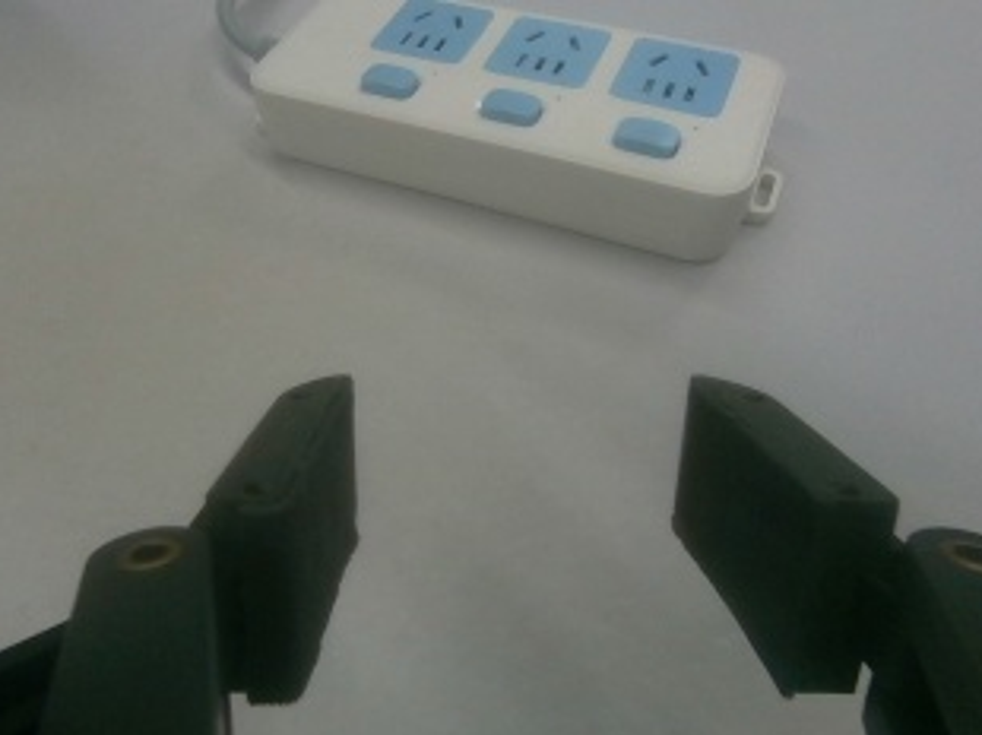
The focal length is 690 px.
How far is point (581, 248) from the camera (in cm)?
21.8
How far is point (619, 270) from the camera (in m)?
0.213
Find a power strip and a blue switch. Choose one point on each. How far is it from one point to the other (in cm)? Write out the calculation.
Power strip: at (578, 125), depth ~ 20.5 cm
Blue switch: at (391, 80), depth ~ 21.9 cm
Offset in the image plane ~ 6.0 cm
Depth offset = 21.9 - 20.5 = 1.4 cm
Total distance = sqrt(offset in the image plane**2 + depth offset**2) = sqrt(6.0**2 + 1.4**2) = 6.2 cm
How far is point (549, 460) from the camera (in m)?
0.179
